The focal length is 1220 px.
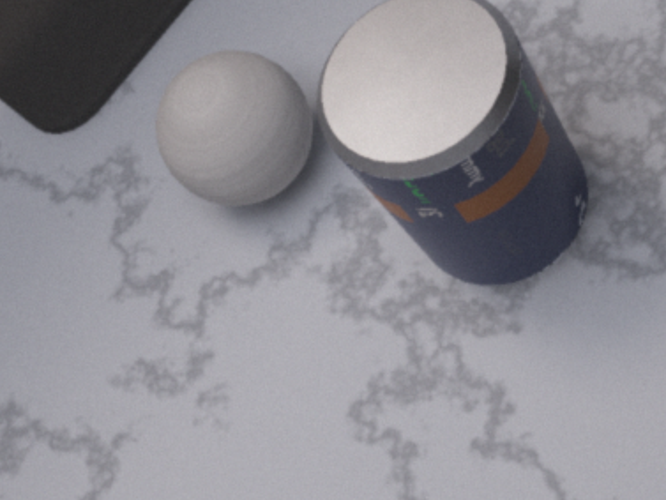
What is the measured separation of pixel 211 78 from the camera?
50.3 cm

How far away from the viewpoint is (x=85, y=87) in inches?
23.94

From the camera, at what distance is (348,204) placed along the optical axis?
1.748 feet

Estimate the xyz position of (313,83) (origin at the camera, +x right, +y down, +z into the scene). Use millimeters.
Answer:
(-9, -77, 566)

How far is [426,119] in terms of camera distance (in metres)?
0.400

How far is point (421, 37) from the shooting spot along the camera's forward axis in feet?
1.357

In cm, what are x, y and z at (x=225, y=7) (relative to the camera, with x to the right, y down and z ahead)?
(-5.3, -11.9, 60.6)

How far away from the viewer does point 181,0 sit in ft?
1.997

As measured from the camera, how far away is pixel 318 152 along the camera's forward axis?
55.0 centimetres

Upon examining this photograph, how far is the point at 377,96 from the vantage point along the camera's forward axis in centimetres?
41.2

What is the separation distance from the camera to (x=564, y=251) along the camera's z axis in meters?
0.478

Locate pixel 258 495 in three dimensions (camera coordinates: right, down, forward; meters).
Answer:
(-0.029, 0.099, 0.497)
